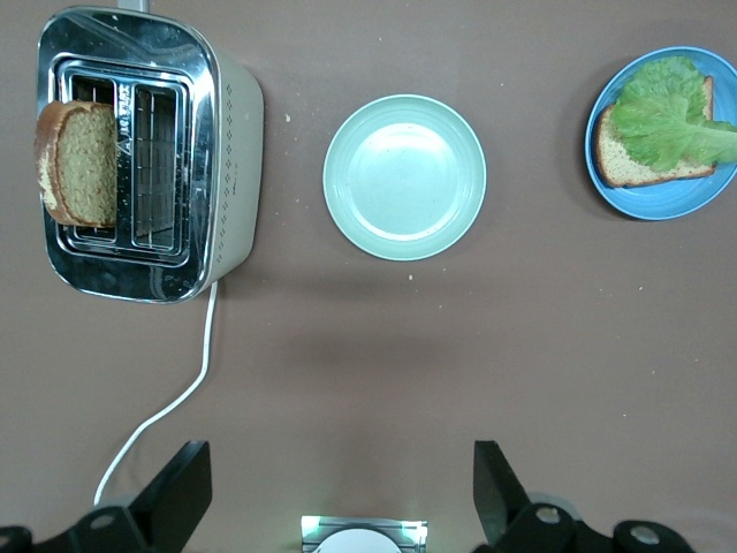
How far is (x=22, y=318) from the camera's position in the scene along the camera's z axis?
613 millimetres

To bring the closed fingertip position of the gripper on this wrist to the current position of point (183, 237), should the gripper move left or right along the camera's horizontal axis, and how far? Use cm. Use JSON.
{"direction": "left", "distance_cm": 16.1}

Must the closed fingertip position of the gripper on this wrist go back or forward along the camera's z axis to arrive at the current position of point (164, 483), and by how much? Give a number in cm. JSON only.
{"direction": "back", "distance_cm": 4.4}

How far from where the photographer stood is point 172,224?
0.415m

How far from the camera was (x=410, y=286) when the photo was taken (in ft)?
1.975

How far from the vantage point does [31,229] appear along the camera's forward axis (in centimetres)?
58.3

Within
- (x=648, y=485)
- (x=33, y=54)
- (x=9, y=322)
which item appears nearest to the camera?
(x=33, y=54)

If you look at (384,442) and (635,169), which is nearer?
(635,169)

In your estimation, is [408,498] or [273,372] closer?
[273,372]

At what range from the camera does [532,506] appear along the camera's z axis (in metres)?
0.108

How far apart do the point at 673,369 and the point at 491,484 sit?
64.5cm

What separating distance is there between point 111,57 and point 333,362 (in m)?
0.430

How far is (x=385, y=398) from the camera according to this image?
642mm

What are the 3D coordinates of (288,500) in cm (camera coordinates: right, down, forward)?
(-13.0, 33.9, 68.5)

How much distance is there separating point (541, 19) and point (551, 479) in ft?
2.086

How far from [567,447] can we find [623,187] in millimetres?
382

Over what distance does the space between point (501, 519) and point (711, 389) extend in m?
0.698

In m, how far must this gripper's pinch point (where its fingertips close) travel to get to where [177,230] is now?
0.308

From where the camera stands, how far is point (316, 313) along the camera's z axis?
61.2 centimetres

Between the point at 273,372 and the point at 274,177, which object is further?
the point at 273,372

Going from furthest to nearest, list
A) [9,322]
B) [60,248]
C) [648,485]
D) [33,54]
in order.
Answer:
[648,485]
[9,322]
[33,54]
[60,248]

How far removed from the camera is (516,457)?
2.185 feet

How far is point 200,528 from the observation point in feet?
2.295

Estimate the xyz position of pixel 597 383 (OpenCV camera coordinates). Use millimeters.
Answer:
(322, 146, 636)

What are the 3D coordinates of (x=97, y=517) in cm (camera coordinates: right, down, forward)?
(-6.4, 5.5, 10.3)

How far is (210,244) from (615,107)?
0.485m

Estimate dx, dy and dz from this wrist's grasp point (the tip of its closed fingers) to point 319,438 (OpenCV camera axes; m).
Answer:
(-0.068, 0.170, 0.494)
